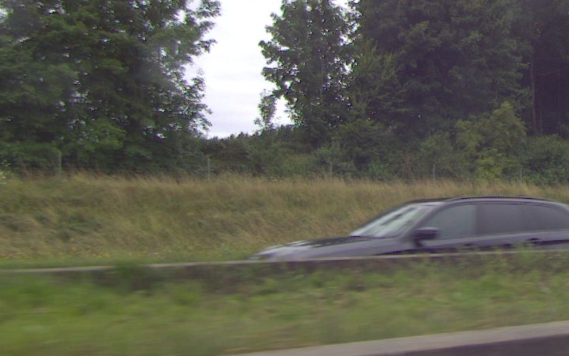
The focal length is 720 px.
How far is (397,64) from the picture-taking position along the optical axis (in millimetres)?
48663

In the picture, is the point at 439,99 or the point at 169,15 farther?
the point at 439,99

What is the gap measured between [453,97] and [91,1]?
26.3 m

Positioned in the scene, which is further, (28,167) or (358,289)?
(28,167)

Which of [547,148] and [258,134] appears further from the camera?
[547,148]

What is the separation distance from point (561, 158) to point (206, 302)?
46247 millimetres

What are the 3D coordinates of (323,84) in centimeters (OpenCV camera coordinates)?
(264, -597, 4825)

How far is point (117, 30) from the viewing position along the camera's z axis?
3586 cm

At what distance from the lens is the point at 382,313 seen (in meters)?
3.47

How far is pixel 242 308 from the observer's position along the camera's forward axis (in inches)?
160

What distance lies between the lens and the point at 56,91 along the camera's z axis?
14.1m

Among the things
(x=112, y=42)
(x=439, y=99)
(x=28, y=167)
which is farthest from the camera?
(x=439, y=99)

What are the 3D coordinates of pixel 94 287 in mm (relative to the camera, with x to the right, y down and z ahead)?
(-1064, 614, 4536)

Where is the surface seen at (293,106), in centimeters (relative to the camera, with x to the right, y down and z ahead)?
(69, -446, 4774)

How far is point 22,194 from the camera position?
45.6ft

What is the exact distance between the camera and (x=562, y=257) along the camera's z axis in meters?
5.59

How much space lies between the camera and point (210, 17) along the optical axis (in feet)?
129

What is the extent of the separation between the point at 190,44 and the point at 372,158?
1167 cm

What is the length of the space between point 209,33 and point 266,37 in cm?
1023

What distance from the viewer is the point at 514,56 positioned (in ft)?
160

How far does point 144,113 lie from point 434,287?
34441mm

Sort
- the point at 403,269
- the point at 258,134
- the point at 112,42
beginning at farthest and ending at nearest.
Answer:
the point at 258,134 → the point at 112,42 → the point at 403,269

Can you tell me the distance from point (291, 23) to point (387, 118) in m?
8.55
